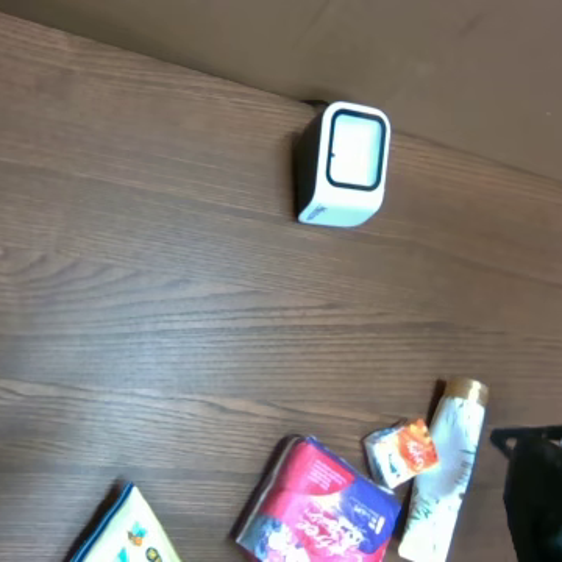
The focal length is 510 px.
What's the lateral misalignment of the red-and-blue packet near (320,515) relative to the jaws in cm? Close to 8.4 centimeters right.
Determine, in the wrist camera frame, whether the TCP must shift up or down to point straight at the red-and-blue packet near (320,515). Camera frame says down.
After a 54 centimeters push forward along its pointing axis, is the end effector still shy of the red-and-blue packet near (320,515)? (yes/no) no
